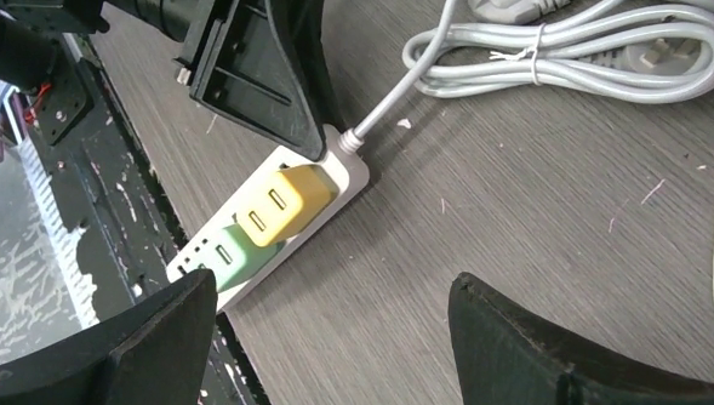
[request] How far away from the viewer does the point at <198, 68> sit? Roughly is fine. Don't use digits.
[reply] Thirty centimetres.
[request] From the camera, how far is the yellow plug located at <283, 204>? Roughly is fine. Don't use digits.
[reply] Twenty-eight centimetres.
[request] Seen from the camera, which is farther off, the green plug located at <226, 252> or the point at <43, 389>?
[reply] The green plug located at <226, 252>.
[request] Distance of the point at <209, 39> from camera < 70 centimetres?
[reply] Yes.
